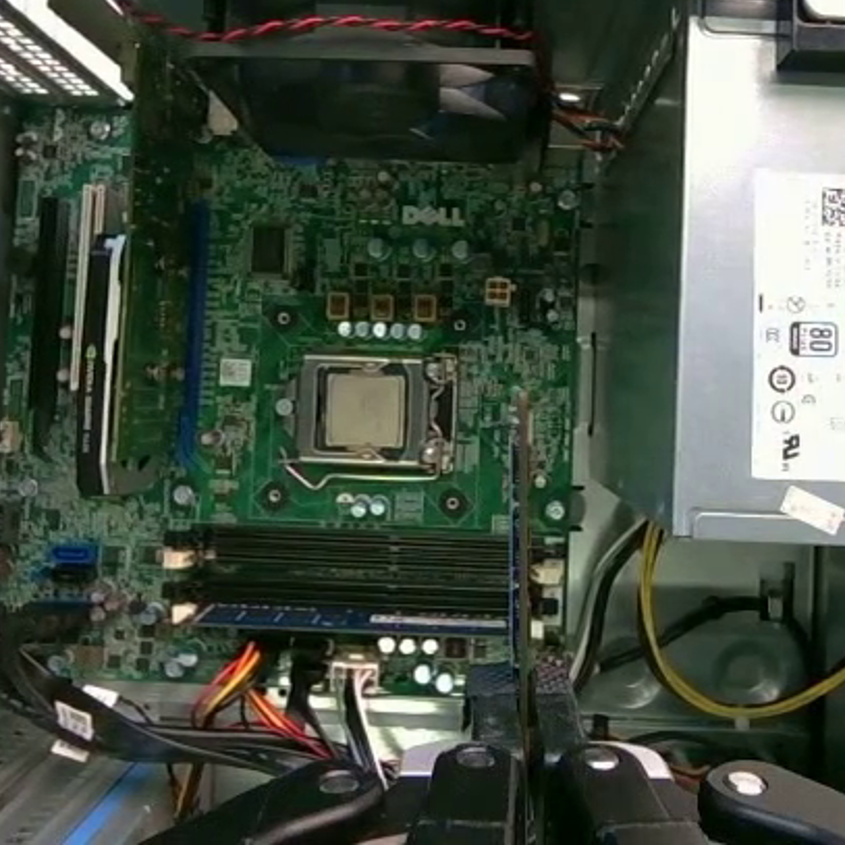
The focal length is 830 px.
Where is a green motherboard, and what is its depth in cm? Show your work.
Position in the image: (337, 331)
Opposite edges: (6, 354), (573, 407)
Size in pixels = √((573 − 6)² + (407 − 354)²) = 569 px
Actual size ≈ 24.2 cm
Depth = focal length × actual size / size in pixels = 830 × 24.2 / 569 = 35.3 cm
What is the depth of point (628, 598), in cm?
35.0
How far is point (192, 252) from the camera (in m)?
0.336
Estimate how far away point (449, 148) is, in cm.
29.4
